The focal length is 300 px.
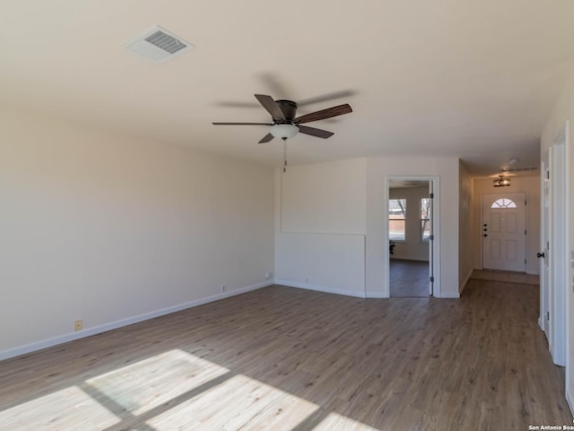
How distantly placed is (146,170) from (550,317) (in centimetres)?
514

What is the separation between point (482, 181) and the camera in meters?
8.04

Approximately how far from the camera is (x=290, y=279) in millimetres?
6300

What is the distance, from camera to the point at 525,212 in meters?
7.50

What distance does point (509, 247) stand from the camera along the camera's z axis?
25.2 ft

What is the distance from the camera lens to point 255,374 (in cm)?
275

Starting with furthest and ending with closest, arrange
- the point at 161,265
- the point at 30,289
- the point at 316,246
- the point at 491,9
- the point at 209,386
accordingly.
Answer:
the point at 316,246, the point at 161,265, the point at 30,289, the point at 209,386, the point at 491,9

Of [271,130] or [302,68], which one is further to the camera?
[271,130]

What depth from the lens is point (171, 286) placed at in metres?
4.54

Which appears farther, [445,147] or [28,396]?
[445,147]

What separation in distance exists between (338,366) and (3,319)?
332 cm

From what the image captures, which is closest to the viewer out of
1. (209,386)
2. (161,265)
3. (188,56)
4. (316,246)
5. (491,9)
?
(491,9)

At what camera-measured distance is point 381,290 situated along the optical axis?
5.34m

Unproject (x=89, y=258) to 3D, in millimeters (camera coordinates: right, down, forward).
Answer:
(-2351, 517, 3654)

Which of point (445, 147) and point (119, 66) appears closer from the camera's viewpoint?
point (119, 66)

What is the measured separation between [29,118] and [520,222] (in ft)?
31.7

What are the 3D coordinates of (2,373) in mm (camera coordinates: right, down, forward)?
(-2552, 1422, 2771)

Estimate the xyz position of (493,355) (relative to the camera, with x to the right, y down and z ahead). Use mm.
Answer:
(2116, 1434, 3062)

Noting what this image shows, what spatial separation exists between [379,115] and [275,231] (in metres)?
3.81

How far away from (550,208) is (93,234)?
5.11 meters

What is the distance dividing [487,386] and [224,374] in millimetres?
2259

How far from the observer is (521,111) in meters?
3.01

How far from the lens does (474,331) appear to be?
3730mm
